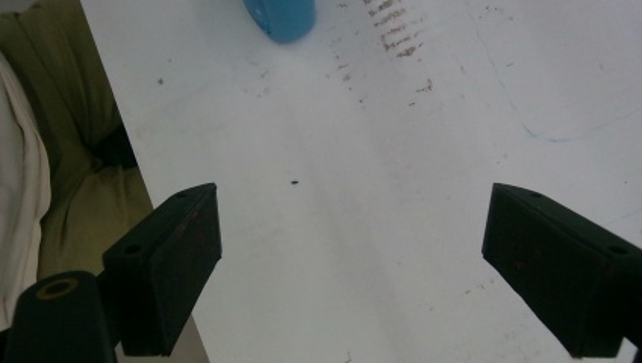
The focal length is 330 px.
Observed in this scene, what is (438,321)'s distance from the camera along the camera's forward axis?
0.827ft

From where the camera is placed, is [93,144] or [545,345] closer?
[545,345]

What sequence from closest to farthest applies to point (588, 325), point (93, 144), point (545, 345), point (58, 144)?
point (588, 325)
point (545, 345)
point (58, 144)
point (93, 144)

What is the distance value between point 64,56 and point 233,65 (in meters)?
0.268

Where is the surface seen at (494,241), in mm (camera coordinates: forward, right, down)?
(92, 49, 17)

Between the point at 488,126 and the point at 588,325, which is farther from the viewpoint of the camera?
the point at 488,126

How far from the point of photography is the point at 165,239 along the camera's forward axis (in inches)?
2.75

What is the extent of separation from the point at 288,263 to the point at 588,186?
0.245m

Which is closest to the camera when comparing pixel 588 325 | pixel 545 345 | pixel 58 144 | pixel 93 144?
pixel 588 325

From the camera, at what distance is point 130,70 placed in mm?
273

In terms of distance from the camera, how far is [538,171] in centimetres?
26.1

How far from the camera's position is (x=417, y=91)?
0.878 ft

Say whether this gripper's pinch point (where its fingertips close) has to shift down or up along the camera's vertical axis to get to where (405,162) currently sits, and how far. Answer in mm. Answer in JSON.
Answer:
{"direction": "up", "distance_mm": 21}

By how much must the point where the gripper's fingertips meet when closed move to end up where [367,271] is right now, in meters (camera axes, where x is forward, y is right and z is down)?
(0.144, 0.027, 0.064)

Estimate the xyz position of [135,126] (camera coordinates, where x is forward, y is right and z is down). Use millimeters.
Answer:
(269, -152, -45)

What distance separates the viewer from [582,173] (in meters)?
0.261

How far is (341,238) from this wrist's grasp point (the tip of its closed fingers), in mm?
151

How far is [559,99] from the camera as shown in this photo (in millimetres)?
266

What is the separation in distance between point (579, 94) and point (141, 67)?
1.184 feet

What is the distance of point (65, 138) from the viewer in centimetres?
38.8

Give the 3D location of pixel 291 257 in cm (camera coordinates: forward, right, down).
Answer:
(25.8, -2.3, 6.0)

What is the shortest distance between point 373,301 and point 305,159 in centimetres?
12.3

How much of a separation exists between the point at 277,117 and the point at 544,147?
216mm

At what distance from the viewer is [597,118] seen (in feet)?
0.867

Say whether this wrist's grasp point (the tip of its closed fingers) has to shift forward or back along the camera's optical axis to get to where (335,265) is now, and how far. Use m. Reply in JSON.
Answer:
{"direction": "forward", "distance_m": 0.144}

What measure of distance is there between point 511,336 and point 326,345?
0.142 m

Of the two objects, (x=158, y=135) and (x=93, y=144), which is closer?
(x=158, y=135)
